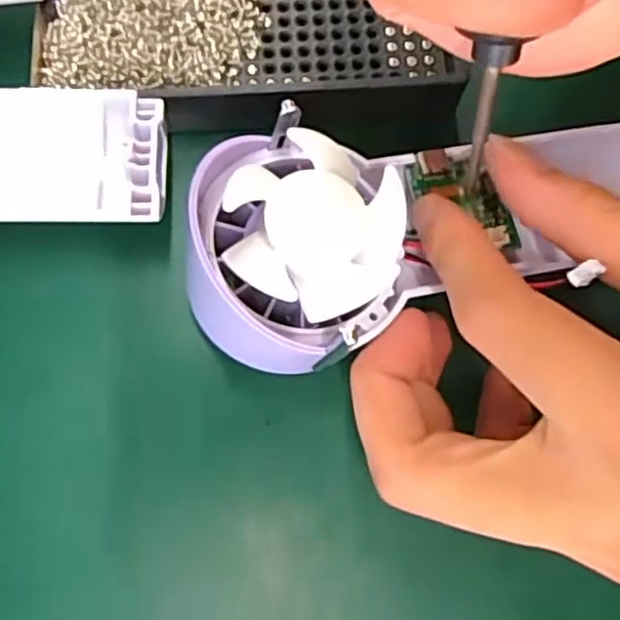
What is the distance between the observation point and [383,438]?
0.167 metres

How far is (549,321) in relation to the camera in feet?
0.503

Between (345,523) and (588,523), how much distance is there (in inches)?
3.11

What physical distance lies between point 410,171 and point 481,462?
87 millimetres

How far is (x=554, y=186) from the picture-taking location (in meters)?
0.173

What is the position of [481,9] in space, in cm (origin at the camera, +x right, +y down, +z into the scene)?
(3.1, -5.5, 12.3)

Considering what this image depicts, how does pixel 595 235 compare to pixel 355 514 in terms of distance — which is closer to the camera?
pixel 595 235

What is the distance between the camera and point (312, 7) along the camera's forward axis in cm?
22.8

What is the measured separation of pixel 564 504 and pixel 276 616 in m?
0.094

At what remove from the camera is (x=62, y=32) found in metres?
0.207

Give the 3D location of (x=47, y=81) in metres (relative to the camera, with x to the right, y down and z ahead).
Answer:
(-0.084, -0.073, 0.206)

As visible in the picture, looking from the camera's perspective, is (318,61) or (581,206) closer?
(581,206)

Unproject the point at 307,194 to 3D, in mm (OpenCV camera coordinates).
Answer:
(-1, -30, 173)

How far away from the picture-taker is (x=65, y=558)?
0.633 metres

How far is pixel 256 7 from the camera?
22.4cm

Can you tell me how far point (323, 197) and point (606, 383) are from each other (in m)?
0.078

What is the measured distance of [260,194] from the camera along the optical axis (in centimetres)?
17.0

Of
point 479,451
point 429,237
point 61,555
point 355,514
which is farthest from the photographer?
point 61,555

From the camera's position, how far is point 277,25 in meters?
0.225

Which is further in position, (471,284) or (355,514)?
(355,514)

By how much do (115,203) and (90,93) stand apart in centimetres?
3.7

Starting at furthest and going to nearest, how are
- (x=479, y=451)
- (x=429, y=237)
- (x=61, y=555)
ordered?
(x=61, y=555), (x=429, y=237), (x=479, y=451)

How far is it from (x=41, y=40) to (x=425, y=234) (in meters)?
0.137
